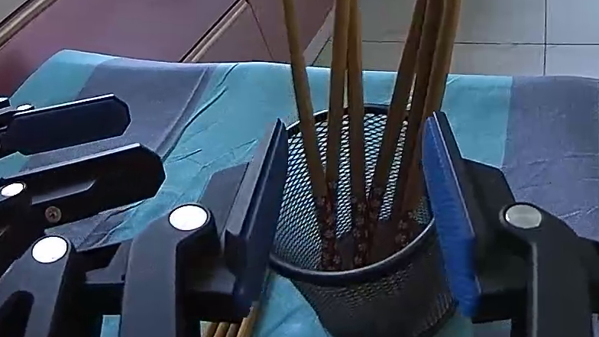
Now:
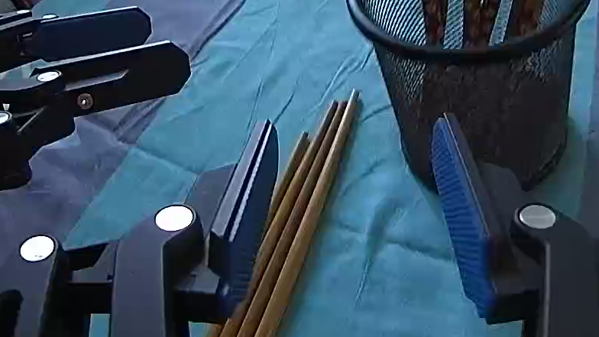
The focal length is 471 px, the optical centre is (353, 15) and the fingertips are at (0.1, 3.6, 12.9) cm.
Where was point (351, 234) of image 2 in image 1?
out of view
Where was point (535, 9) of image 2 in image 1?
[410, 210]
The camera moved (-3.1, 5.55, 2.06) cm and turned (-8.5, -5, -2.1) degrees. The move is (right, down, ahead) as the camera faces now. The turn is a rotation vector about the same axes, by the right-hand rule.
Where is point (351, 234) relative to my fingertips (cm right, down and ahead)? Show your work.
Match in image 1: out of view, so can't triangulate
Estimated depth ≈ 19.4 cm
Right of the camera ≈ -0.1 cm
Down from the camera ≈ 9.7 cm
Offset = (right, down, depth) − fingertips = (-0.1, 9.7, 19.4) − (0.1, 3.6, 12.9) = (-0.2, 6.1, 6.5) cm
Would the fingertips close on that exact spot? no
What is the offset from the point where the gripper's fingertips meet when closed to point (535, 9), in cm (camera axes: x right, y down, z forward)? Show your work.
Match in image 1: (410, 210)
Lens distortion: too large to triangulate
Estimated depth ≈ 17.0 cm
Right of the camera ≈ 6.9 cm
Down from the camera ≈ -0.2 cm
Offset = (right, down, depth) − fingertips = (6.9, -0.2, 17.0) − (0.1, 3.6, 12.9) = (6.8, -3.8, 4.1) cm
Would the fingertips close on that exact spot? no
